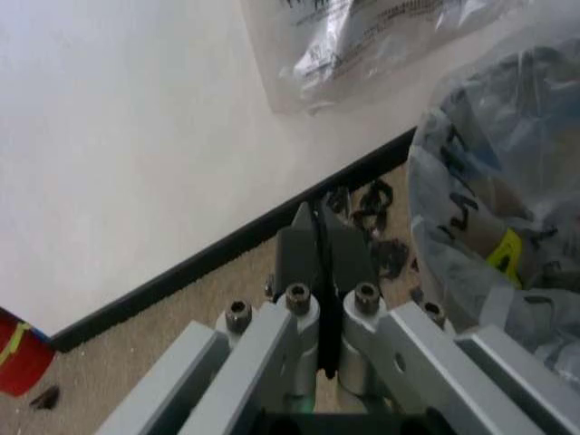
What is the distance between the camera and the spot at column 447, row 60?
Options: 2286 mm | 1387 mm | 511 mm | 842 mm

511 mm

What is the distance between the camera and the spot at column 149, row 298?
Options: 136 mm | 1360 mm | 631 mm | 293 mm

631 mm

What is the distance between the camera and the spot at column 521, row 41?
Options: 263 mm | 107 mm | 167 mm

263 mm

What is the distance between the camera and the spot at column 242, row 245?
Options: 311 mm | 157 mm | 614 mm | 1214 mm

614 mm

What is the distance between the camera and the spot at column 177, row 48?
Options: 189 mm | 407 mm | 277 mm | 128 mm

407 mm

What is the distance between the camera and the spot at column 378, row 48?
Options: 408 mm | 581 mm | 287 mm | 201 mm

408 mm

